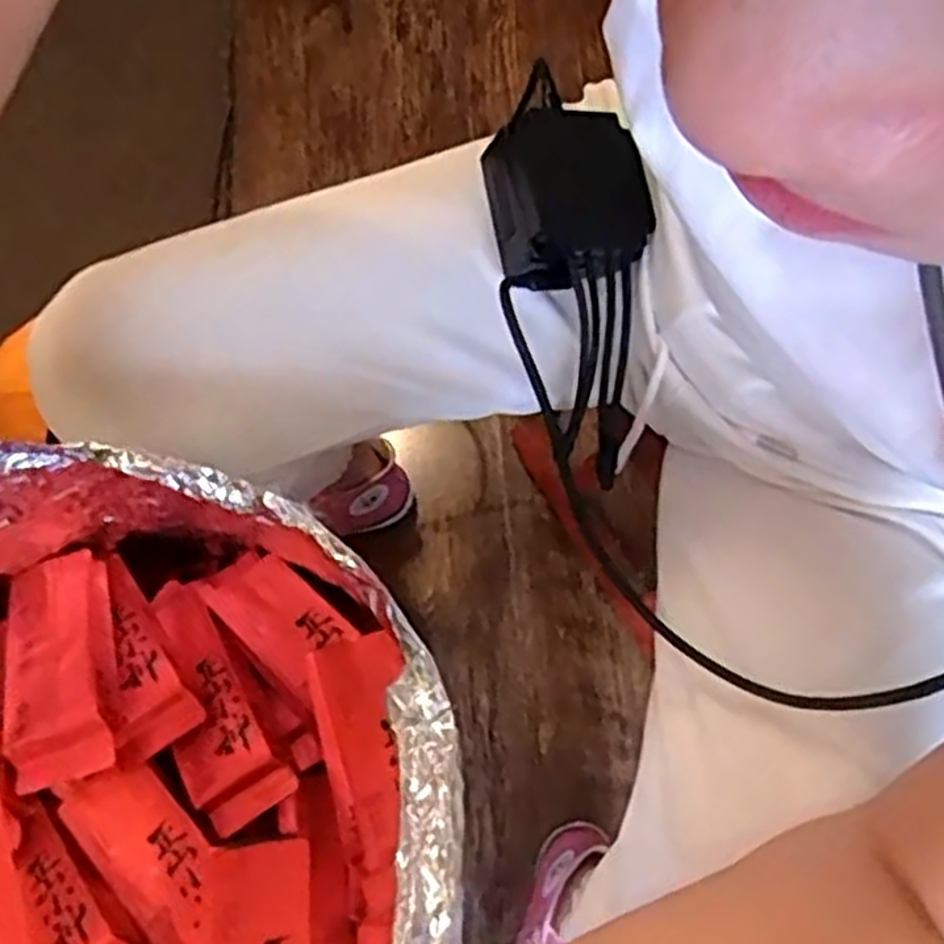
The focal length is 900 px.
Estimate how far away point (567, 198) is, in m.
0.468
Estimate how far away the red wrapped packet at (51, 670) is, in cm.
50.9
